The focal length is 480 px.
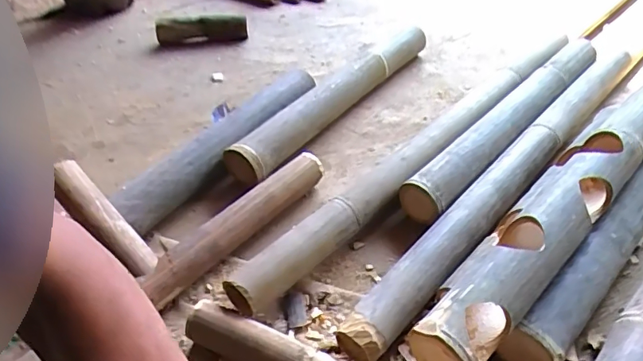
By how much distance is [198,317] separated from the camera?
577 millimetres

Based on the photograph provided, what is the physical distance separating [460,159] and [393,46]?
406 mm

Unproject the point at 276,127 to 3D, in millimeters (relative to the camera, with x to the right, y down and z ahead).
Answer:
(-77, -91, 831)

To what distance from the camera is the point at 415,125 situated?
0.933 meters

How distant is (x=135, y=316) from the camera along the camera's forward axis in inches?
13.20

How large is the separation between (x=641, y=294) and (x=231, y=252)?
20.25 inches

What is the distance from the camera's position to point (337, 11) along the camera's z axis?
1469 mm

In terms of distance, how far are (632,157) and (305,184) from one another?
1.493 ft

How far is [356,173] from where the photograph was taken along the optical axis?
0.831 metres

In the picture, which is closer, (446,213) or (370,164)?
(446,213)

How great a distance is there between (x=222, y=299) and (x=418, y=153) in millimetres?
371

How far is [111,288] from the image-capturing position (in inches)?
12.88

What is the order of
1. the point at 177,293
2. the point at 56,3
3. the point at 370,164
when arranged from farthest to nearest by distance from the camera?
the point at 56,3, the point at 370,164, the point at 177,293

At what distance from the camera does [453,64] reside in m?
1.115

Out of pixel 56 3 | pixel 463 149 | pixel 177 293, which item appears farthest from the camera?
pixel 56 3

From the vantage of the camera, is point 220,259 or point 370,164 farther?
point 370,164

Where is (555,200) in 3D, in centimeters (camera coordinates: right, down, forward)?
(27.2, 2.4, 56.3)

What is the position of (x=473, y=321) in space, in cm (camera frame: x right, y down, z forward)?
(16.4, 15.2, 52.2)

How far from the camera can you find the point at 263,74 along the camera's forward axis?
1.108 meters

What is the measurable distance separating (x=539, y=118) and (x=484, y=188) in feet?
0.732

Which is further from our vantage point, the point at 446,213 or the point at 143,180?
the point at 143,180

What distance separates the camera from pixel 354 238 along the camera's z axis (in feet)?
2.354

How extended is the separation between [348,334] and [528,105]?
0.544 m
